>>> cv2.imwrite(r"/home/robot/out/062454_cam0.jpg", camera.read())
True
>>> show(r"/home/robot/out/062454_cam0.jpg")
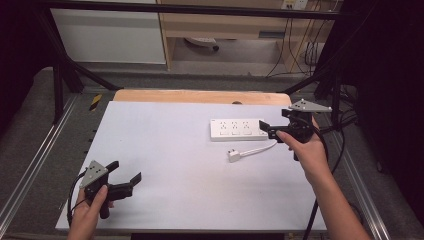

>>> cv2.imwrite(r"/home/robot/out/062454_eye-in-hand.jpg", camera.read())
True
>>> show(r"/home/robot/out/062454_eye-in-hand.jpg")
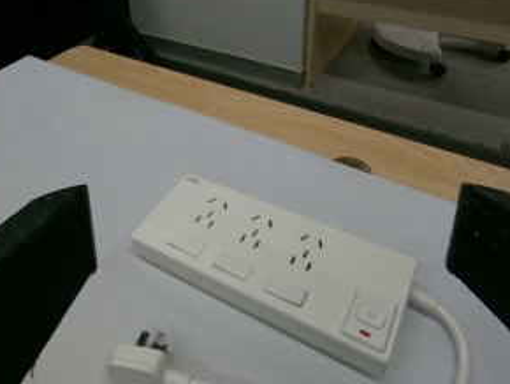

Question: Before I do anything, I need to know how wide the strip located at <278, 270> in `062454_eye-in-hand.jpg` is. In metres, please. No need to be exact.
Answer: 0.09 metres

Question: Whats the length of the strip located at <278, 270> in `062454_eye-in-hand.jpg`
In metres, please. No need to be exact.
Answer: 0.21 metres

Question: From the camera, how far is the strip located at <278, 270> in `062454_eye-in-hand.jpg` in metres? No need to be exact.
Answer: 0.29 metres

